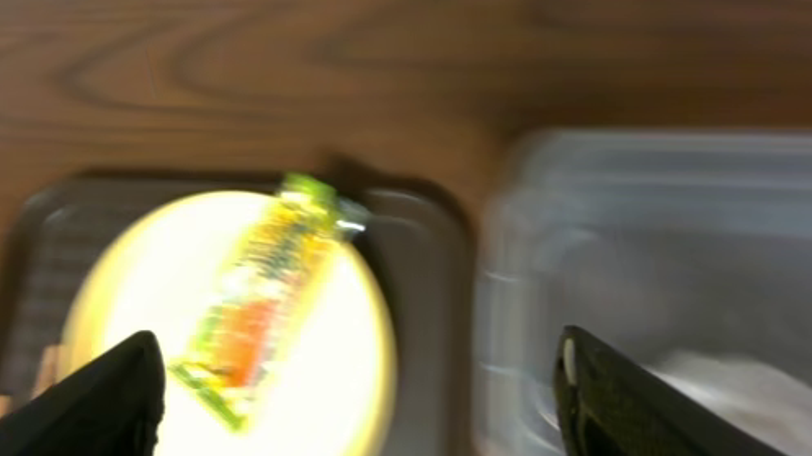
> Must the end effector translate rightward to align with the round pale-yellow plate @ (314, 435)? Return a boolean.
False
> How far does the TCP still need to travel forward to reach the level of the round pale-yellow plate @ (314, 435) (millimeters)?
120 mm from the fingertips.
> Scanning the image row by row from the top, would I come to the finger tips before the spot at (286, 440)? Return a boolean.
True.
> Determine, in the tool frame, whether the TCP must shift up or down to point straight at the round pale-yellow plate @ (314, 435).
Move the gripper down.
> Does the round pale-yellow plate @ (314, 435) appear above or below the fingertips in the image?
The round pale-yellow plate @ (314, 435) appears below the fingertips in the image.
